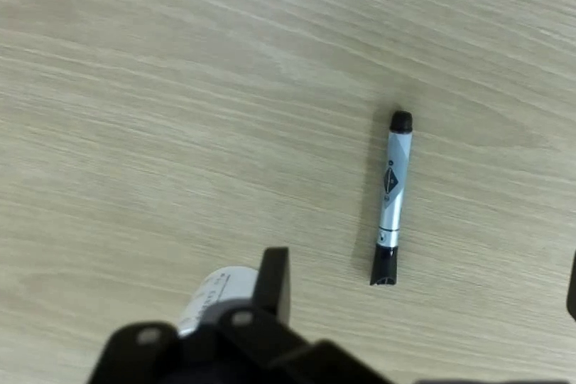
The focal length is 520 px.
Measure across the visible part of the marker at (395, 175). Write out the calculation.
Physical size ≈ 13.1 cm
Opposite edges: (382, 283), (403, 110)
Size in pixels = √((403 - 382)² + (283 - 110)²) = 174 px
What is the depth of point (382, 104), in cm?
35.8
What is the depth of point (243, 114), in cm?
36.0
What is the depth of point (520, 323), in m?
0.428
